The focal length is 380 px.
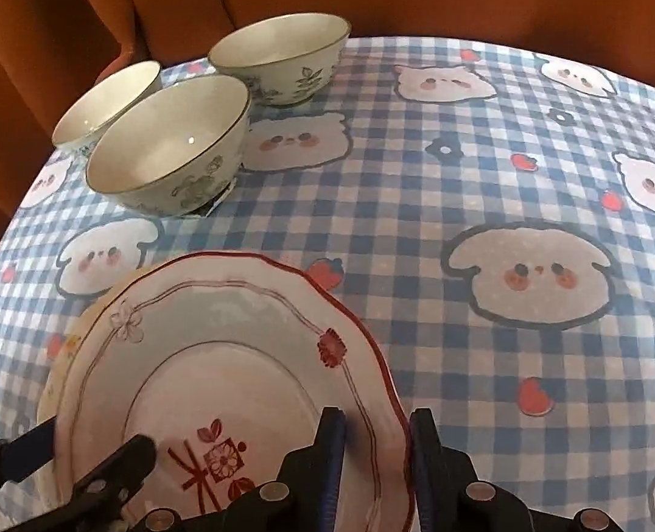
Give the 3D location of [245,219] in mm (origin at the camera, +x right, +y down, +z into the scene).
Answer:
(-59, -34, 264)

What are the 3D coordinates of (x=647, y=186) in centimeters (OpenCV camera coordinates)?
(27.8, -8.6, 23.9)

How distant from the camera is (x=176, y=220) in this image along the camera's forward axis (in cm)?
27.6

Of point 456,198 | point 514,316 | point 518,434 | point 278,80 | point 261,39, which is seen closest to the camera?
point 518,434

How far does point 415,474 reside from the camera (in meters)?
0.088

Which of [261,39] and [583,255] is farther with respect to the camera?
[261,39]

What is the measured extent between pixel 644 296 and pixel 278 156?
294 millimetres

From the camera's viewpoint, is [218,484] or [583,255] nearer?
[218,484]

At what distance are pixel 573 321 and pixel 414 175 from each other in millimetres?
150

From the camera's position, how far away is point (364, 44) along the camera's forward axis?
0.395 m

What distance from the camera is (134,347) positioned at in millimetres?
150

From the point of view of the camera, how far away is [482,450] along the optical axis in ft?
0.526

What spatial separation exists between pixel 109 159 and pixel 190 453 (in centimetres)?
21.9

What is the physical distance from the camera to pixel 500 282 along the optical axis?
20.9 cm

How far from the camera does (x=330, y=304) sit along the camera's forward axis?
136 millimetres

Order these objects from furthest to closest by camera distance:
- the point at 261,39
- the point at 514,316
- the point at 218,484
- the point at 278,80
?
the point at 261,39, the point at 278,80, the point at 514,316, the point at 218,484

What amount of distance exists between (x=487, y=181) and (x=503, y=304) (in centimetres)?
10.2

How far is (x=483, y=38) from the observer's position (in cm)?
37.0

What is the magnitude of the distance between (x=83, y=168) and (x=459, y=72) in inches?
16.67

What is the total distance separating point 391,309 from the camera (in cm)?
21.0

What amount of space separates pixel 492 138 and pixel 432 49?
176mm

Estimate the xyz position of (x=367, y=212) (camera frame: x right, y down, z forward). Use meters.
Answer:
(0.026, -0.036, 0.250)

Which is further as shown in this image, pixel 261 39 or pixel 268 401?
pixel 261 39
